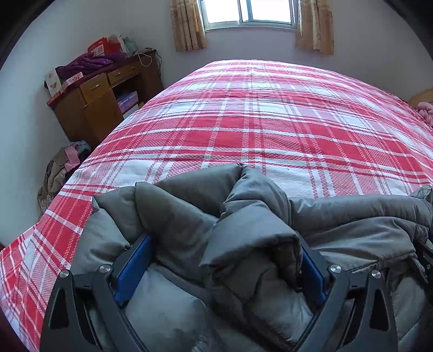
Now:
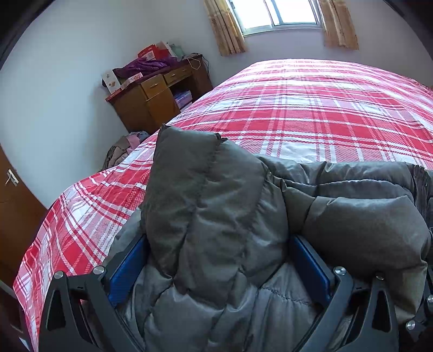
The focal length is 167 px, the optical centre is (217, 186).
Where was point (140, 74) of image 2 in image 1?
[80, 75]
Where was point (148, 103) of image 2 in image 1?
[87, 109]
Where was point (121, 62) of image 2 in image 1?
[68, 58]
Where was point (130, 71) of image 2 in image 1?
[72, 70]
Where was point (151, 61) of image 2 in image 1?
[97, 57]
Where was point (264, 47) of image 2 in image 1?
[226, 45]
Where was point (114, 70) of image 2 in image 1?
[56, 69]
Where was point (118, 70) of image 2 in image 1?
[61, 69]
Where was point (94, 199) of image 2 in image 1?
out of view
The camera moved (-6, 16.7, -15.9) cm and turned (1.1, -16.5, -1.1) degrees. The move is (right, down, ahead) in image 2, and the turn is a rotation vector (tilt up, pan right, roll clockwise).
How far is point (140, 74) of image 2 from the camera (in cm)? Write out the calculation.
Match in image 1: (80, 75)
Lens distortion: too large to triangulate
Depth: about 105.2 cm
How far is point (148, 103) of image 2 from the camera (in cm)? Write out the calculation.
Match in image 1: (87, 109)
Lens distortion: too large to triangulate
Depth: about 120.8 cm
